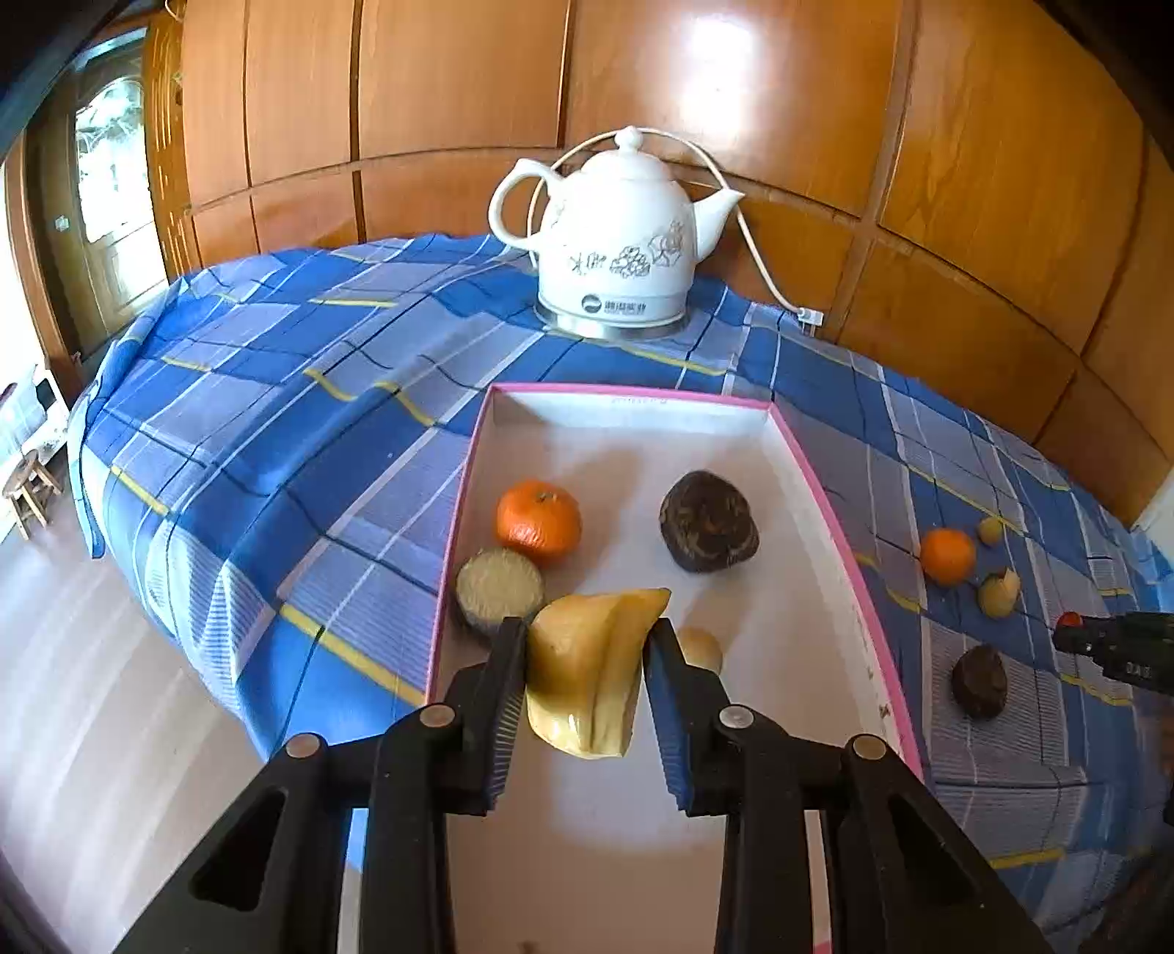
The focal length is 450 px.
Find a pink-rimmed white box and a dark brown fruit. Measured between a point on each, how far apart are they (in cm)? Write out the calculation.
Pink-rimmed white box: pixel (822, 511), depth: about 21.8 cm
Dark brown fruit: pixel (709, 522), depth: about 20.6 cm
Offset in the image plane: about 7.0 cm
Depth offset = 21.8 - 20.6 = 1.2 cm
Distance = sqrt(offset in the image plane^2 + depth offset^2) = sqrt(7.0^2 + 1.2^2) = 7.1 cm
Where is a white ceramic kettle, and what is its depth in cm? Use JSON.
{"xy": [621, 235], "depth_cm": 31.8}
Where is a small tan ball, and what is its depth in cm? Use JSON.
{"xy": [701, 648], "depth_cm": 16.5}
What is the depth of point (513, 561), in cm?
18.0
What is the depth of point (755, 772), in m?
0.06
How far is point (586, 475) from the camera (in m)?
0.26
